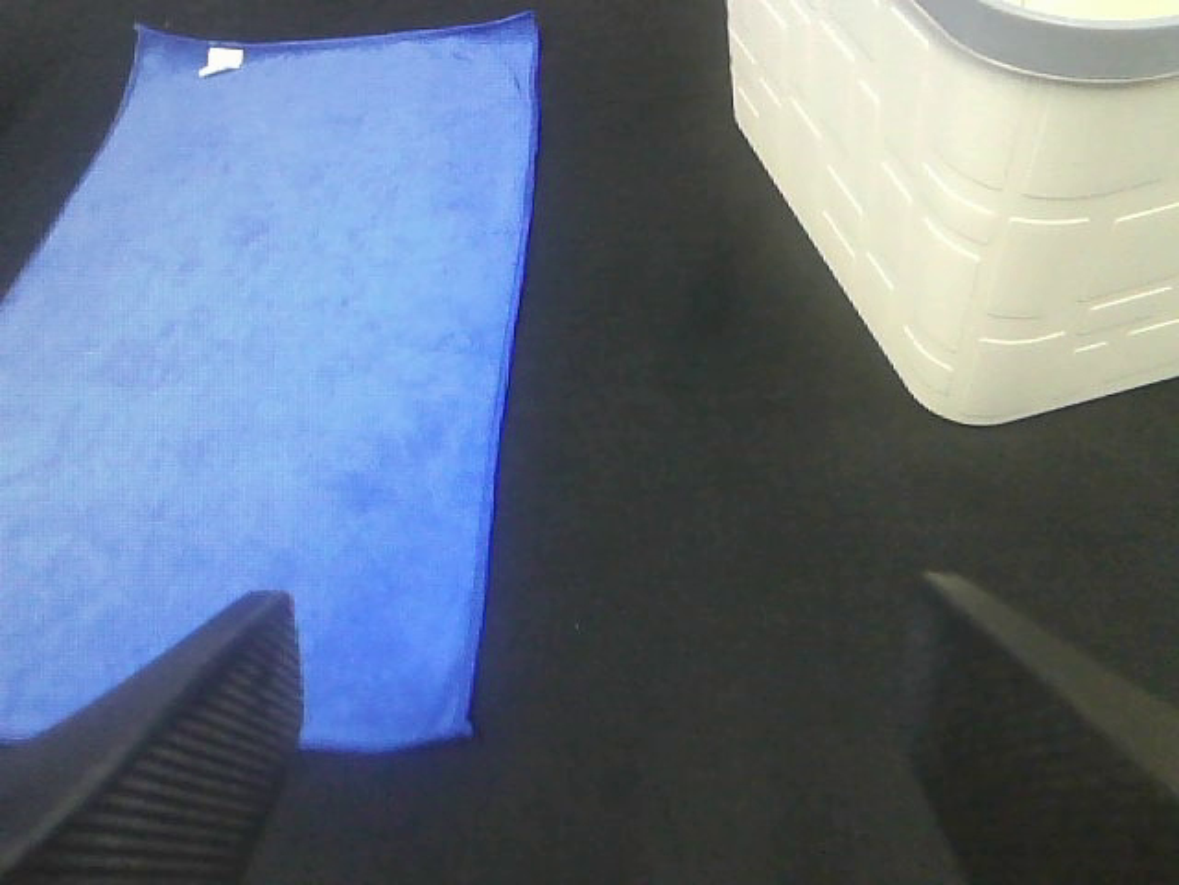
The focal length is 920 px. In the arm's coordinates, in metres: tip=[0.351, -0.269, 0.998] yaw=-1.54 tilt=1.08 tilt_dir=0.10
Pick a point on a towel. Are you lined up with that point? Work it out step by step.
Towel: pixel (279, 369)
Where the gripper would land if lowered straight down: below the picture
Error right in the picture ≈ -0.197 m
Error up in the picture ≈ 0.298 m
Picture right, in the arm's axes = (cos(yaw), sin(yaw)) = (cos(-1.54), sin(-1.54)) = (0.031, -1.000)
Picture up, in the arm's axes = (-sin(yaw), cos(yaw)) = (1.000, 0.031)
Move = error right * picture right + error up * picture up = -0.197 * (0.031, -1.000) + 0.298 * (1.000, 0.031) = (0.292, 0.206) m
Target = tip + move = (0.351, -0.269) + (0.292, 0.206) = (0.643, -0.063) m
Distance to move = sqrt(0.292^2 + 0.206^2) = 0.357 m
Lined up (within 0.02 m)? 0.357 >= 0.02, so no
